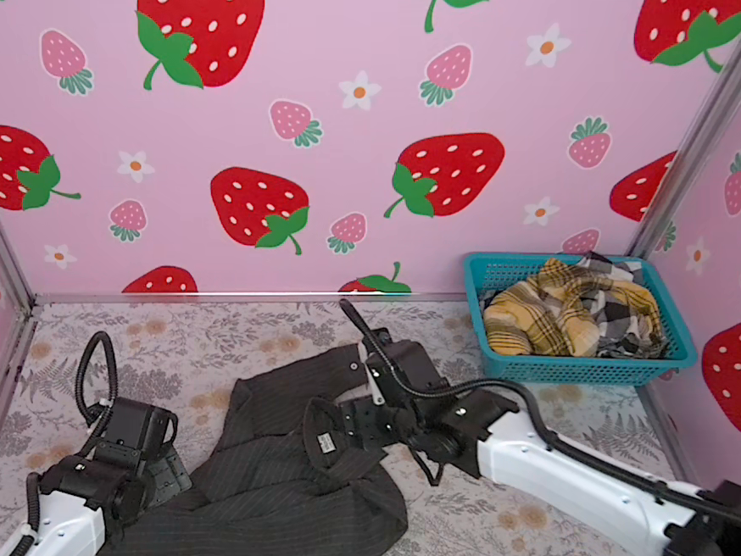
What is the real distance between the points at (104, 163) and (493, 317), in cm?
71.2
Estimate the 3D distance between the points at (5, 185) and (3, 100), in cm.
15.2
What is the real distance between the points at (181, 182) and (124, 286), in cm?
27.9
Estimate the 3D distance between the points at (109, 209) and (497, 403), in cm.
79.0
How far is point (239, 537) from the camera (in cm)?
88.1
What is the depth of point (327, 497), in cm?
91.5
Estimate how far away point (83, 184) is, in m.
1.078
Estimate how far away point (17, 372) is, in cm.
113.9
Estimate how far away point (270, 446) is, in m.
0.967
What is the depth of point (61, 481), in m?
0.583
